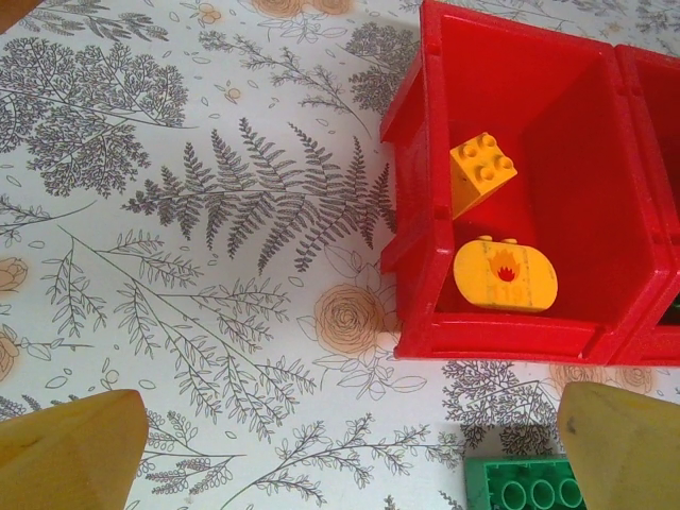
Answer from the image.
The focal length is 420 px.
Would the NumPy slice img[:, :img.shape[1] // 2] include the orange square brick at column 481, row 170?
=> No
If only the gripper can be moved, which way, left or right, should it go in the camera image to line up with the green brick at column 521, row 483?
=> Right
